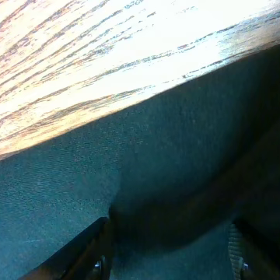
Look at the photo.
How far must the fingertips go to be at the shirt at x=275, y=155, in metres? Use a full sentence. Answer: Distance from the claw tips to the shirt at x=275, y=155 is estimated at 0.047 meters.
